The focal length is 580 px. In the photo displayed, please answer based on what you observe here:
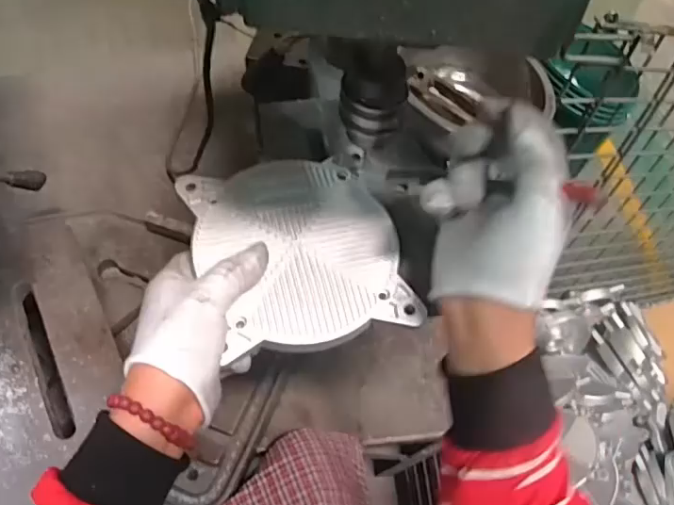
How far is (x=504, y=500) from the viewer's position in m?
0.316

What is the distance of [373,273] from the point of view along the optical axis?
388mm

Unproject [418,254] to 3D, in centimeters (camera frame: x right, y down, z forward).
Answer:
(5.9, 0.1, 41.5)

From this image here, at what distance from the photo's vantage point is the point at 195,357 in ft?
1.045

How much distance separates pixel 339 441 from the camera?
25.70 inches

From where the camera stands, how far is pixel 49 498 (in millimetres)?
275

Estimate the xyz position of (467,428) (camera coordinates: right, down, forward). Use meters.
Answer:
(0.088, 0.107, 0.353)

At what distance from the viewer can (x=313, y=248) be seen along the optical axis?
39.1cm

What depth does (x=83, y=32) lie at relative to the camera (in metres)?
1.157

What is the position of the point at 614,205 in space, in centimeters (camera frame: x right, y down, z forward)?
(44.5, -8.2, 84.2)

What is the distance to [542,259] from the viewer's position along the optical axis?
305 mm

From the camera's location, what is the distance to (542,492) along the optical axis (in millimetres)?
317
